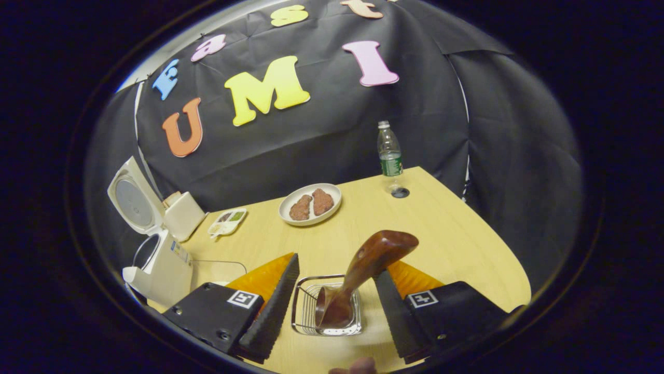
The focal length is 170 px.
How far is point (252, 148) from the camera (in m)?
0.64
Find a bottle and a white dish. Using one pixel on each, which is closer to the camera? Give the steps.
Bottle: at (388, 143), depth ~ 39.8 cm
White dish: at (330, 188), depth ~ 54.7 cm
Comparison: 39.8 < 54.7
Closer: bottle
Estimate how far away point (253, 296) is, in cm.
6.5
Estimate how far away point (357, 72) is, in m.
0.52
